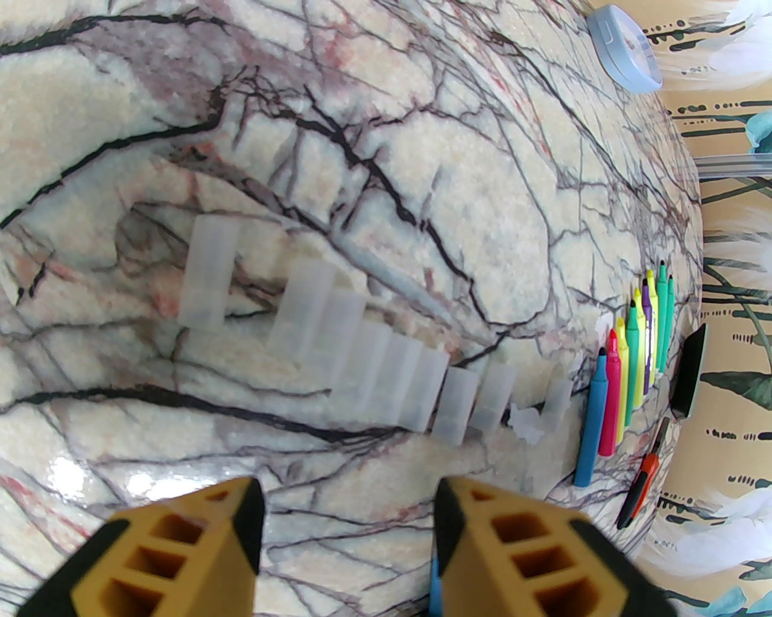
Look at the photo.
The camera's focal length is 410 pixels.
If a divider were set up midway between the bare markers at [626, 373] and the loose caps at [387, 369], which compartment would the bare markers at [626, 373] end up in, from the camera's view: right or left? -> right
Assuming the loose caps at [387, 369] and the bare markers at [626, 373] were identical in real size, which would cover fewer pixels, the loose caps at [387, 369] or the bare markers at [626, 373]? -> the bare markers
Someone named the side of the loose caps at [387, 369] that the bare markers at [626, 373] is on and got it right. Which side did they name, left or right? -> right
